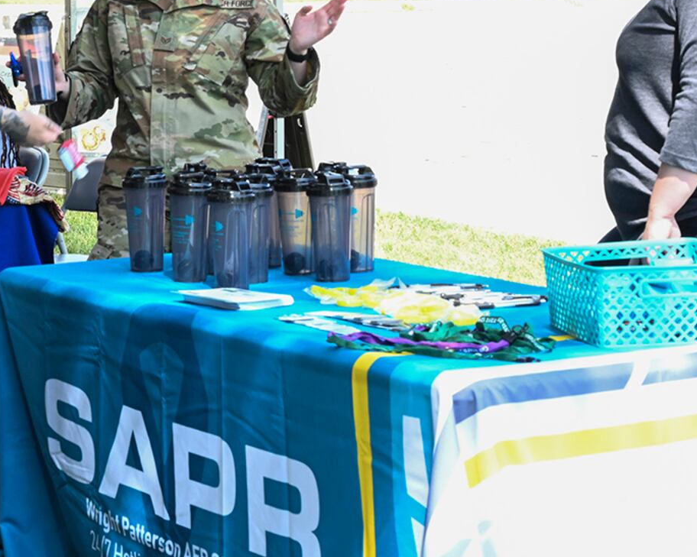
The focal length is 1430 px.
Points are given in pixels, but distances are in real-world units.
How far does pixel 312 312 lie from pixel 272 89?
1.21 m

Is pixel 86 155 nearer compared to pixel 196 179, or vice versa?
pixel 196 179

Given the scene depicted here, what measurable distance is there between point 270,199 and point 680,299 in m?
1.03

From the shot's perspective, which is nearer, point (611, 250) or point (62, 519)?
point (611, 250)

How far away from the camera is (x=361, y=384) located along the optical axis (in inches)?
101

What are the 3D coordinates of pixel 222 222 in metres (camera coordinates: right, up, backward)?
(-0.28, 0.12, -3.12)

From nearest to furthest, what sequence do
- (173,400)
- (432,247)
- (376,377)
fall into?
(376,377)
(173,400)
(432,247)

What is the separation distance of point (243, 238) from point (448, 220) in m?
6.29

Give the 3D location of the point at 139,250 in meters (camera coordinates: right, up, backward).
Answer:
(-0.50, 0.07, -3.43)

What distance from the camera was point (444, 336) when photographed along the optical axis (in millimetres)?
2658

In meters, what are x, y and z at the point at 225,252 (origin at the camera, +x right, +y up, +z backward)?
(-0.27, 0.06, -3.13)

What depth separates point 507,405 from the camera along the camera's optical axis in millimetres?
2451

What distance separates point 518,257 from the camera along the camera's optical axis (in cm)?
785

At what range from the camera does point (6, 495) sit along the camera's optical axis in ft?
11.7

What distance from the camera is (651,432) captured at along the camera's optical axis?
255 centimetres

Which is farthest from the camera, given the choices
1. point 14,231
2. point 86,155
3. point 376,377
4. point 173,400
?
point 86,155

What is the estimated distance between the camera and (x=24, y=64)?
323 centimetres

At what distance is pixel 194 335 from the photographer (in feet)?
9.70

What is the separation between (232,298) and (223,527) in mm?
475

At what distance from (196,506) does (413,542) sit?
673 mm

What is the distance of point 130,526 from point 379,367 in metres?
0.98

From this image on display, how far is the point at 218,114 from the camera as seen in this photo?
4022mm

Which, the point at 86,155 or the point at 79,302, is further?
the point at 86,155
